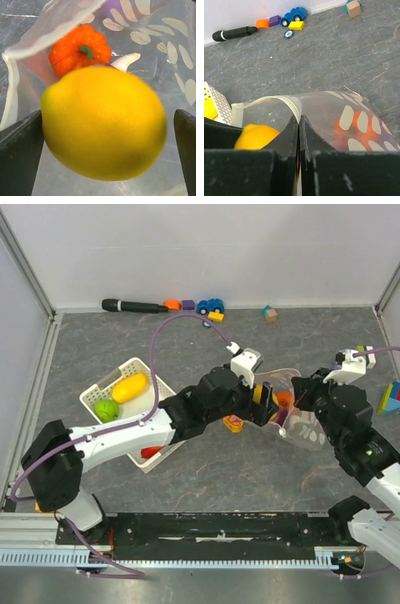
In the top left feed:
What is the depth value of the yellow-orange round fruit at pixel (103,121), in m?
Roughly 0.124 m.
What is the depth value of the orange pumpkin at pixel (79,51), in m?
Roughly 0.296 m.
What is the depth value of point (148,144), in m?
Roughly 0.131 m.
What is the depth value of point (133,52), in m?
Roughly 0.381 m.
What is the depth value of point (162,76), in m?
Roughly 0.391 m.
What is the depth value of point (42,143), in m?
Roughly 0.146 m.
